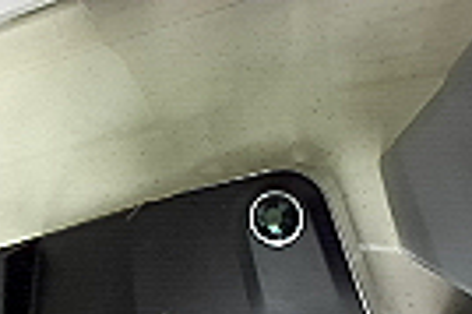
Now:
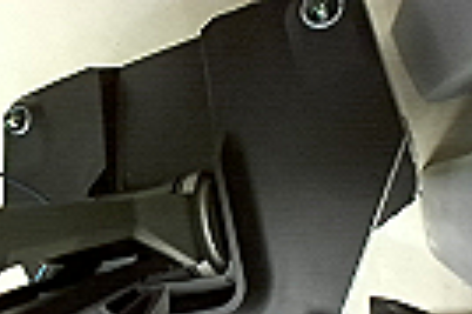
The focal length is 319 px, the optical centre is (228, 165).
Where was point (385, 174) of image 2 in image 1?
out of view
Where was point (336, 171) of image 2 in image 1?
out of view
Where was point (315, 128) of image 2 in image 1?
out of view
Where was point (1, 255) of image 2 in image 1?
out of view
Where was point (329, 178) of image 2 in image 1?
out of view
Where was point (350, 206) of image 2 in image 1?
out of view
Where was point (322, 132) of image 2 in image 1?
out of view
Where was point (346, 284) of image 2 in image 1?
out of view
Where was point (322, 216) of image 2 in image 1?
out of view
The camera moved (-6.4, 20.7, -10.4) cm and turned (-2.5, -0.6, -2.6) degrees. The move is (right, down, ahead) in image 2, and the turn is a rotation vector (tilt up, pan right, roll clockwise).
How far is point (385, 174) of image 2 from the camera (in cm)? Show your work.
Match in image 1: out of view, so can't triangulate
Depth ~ 37.5 cm
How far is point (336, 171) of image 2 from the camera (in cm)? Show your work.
Match in image 1: out of view, so can't triangulate
Depth ~ 39.3 cm
